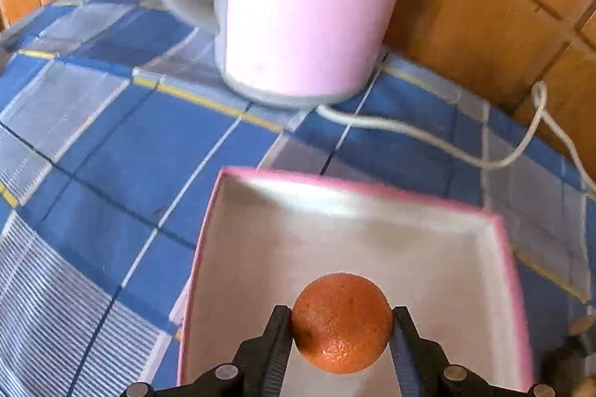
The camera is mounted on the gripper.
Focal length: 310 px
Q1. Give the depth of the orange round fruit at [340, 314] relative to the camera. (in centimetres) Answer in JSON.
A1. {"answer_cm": 9.8}

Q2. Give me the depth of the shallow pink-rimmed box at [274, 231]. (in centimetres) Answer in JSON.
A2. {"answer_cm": 17.4}

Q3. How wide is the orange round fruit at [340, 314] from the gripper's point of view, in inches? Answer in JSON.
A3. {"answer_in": 1.4}

